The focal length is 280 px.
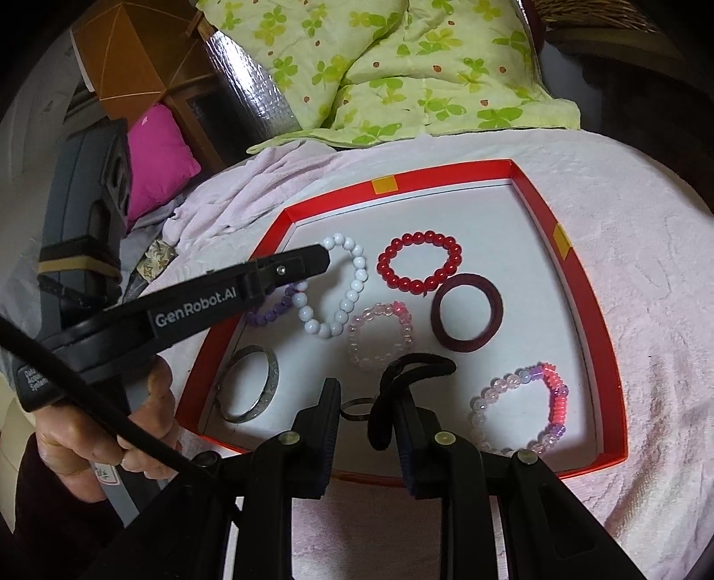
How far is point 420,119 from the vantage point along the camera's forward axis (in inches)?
18.24

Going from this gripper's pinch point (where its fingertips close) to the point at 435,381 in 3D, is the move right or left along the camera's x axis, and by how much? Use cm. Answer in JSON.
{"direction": "right", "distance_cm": 3.8}

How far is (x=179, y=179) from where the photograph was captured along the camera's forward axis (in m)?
0.574

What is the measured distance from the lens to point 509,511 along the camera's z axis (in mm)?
54

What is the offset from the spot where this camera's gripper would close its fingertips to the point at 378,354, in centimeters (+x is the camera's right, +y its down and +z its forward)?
(0.9, -1.3, 3.4)

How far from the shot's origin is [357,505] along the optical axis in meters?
0.115

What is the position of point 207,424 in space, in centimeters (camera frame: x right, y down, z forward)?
(-11.9, 8.4, 17.5)

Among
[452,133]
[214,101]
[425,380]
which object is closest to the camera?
[425,380]

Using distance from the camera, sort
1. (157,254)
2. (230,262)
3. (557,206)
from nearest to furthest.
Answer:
(557,206) < (230,262) < (157,254)

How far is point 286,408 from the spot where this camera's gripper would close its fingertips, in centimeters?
6.3

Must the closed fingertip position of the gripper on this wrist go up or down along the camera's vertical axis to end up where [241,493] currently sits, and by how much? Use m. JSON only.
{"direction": "down", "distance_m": 0.017}

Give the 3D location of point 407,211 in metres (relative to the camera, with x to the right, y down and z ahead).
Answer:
(0.043, -0.099, 0.246)

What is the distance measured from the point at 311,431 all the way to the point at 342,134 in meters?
0.621

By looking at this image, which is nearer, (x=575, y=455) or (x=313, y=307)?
(x=575, y=455)

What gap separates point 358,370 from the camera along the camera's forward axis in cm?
16.3

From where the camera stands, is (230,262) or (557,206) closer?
(557,206)

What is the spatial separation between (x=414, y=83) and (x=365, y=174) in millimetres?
371

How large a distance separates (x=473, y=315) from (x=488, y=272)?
0.038 metres

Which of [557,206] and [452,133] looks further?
[452,133]

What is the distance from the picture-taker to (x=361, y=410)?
146 mm

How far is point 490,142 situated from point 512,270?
12.21 inches

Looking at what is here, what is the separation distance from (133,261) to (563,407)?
811 millimetres

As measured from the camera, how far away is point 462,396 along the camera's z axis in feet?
0.426

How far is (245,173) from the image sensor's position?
45.2 cm

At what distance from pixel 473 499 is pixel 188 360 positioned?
0.286 metres

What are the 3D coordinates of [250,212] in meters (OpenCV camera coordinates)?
(-0.211, -0.195, 0.465)

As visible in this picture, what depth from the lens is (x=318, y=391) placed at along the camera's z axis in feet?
0.534
